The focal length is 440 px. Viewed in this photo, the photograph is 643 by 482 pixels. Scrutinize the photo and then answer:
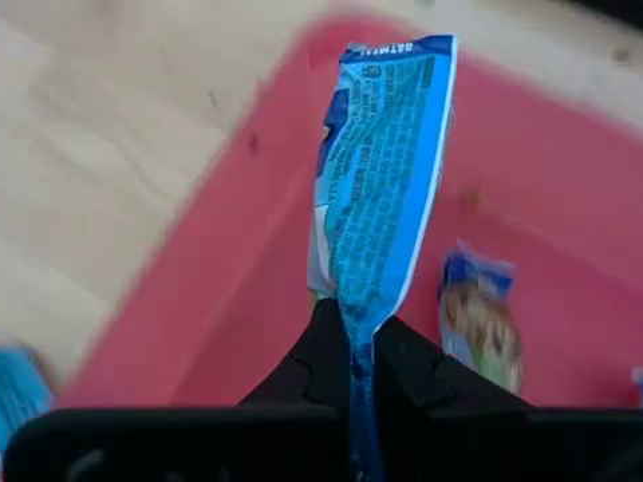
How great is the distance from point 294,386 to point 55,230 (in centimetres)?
17.6

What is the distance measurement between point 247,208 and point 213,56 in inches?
3.39

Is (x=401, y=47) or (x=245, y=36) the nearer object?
(x=401, y=47)

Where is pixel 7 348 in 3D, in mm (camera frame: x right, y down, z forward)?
(-124, 43, 165)

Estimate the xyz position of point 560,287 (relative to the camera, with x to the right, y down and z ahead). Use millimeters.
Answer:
(102, 20, 188)

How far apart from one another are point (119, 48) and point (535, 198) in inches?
8.61

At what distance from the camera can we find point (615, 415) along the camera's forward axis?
36 millimetres

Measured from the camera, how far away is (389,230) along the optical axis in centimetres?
9.7

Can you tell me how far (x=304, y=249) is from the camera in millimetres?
191

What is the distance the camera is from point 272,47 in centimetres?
22.3

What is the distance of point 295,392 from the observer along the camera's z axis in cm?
6.1

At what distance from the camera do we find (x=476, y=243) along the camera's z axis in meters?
0.193

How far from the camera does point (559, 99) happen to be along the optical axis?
216mm

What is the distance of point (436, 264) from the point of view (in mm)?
190

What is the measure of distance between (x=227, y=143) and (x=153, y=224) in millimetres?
51

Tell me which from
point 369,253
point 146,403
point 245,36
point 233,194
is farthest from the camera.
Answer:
point 245,36

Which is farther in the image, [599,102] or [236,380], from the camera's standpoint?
[599,102]
